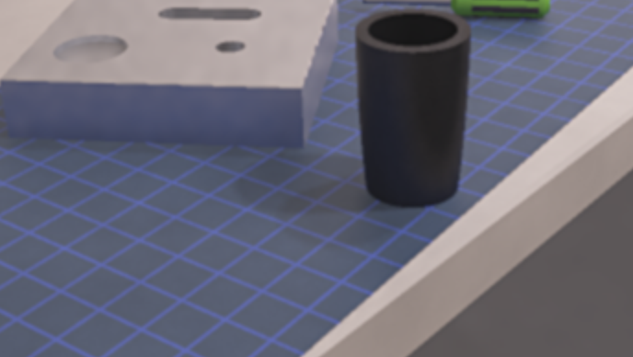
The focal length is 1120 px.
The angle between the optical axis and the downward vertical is 61°.
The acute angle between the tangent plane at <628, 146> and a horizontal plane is 90°.
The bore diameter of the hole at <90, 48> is 1.2 inches.
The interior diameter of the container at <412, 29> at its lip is 1.2 inches.
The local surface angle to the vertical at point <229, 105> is 0°.
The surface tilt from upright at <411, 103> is 2°.
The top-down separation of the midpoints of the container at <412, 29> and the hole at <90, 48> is 5.6 inches.
